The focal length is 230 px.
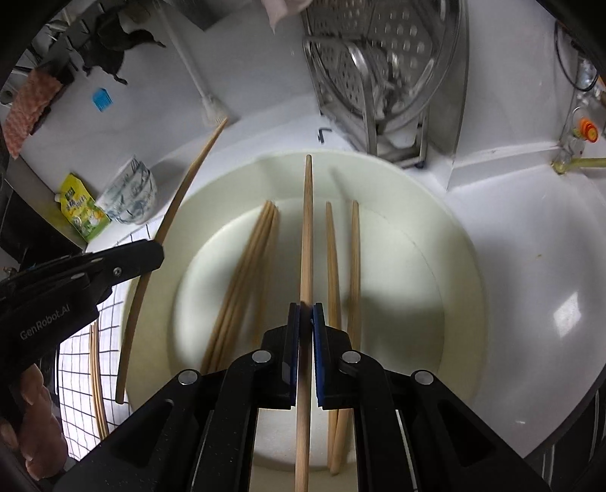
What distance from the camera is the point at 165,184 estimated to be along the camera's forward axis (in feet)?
1.336

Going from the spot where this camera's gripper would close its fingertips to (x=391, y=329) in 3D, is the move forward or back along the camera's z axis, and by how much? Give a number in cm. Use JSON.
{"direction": "forward", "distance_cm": 3.6}

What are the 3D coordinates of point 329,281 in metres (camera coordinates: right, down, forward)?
(0.021, 0.019, 0.195)

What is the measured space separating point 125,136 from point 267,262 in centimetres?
41.7

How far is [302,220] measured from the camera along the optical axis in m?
0.234

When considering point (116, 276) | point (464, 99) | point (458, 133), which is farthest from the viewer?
point (458, 133)

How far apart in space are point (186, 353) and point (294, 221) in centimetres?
17.3

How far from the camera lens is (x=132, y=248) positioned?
10.7 cm

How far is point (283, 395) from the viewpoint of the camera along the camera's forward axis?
0.212 feet

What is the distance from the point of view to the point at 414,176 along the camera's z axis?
261 mm

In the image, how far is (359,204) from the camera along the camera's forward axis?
0.223m

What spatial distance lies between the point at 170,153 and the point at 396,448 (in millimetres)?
524

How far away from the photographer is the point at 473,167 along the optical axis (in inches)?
8.31

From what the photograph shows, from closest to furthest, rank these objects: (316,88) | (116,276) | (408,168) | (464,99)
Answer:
1. (116,276)
2. (464,99)
3. (408,168)
4. (316,88)

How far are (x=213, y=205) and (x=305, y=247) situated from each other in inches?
5.60

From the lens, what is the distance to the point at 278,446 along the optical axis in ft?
0.453

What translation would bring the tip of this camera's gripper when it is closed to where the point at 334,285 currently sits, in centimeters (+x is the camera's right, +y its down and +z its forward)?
(2.4, -1.4, 6.2)

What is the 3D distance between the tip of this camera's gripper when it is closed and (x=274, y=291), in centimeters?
8.1

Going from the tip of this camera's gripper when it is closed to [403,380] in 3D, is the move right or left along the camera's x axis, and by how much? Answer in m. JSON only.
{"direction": "right", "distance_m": 0.035}

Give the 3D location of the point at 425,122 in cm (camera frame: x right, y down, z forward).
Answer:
(14.3, -16.0, 21.2)

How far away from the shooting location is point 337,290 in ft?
0.621

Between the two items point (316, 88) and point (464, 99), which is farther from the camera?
point (316, 88)

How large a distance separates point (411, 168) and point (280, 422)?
31.7cm

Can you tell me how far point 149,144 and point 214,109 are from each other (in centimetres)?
15.8

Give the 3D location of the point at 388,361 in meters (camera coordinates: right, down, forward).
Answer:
(0.063, 0.077, 0.154)

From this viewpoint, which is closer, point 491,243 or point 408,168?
point 491,243

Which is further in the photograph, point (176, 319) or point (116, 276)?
point (176, 319)
